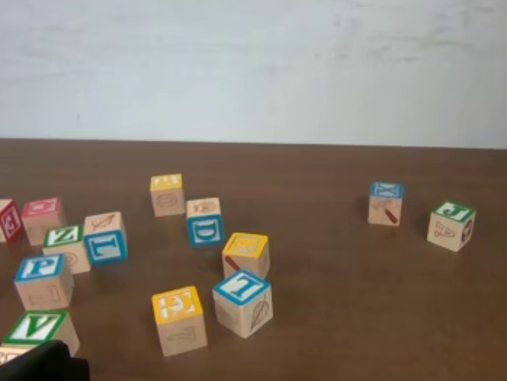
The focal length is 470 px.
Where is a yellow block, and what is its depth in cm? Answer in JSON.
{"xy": [177, 306], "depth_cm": 32.1}
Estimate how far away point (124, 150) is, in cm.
62.7
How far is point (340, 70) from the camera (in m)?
0.595
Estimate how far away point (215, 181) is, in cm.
55.0
